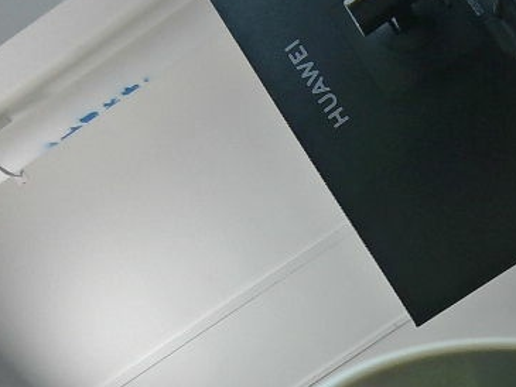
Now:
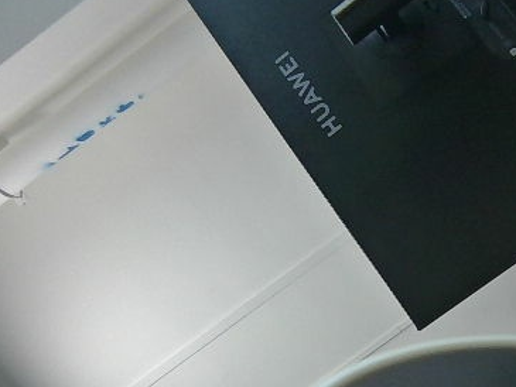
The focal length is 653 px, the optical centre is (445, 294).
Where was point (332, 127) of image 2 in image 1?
[339, 119]
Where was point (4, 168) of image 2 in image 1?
[6, 146]
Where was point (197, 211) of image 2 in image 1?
[198, 198]
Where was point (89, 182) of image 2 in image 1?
[91, 165]
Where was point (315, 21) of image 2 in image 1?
[327, 11]
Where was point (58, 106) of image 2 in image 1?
[63, 87]
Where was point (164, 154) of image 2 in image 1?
[168, 140]
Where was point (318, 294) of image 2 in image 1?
[316, 286]
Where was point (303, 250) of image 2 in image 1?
[303, 242]
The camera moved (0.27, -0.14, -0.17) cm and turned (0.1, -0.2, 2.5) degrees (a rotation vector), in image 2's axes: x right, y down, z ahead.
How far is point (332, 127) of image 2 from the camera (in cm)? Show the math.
In image 1: (339, 119)
Lens distortion: small
With the camera's turn undone = (339, 119) rotated by (-0.1, 0.2, -2.5) degrees = (334, 125)
Disparity in x = 334 - 332 = 2 px, too small to triangulate
Estimated depth ≈ 67.9 cm
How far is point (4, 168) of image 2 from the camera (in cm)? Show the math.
In image 1: (6, 146)
Lens distortion: small
With the camera's turn undone = (6, 146) rotated by (-0.1, 0.2, -2.5) degrees = (3, 167)
Disparity in x = 3 - 4 = -1 px, too small to triangulate
Estimated depth ≈ 196.4 cm
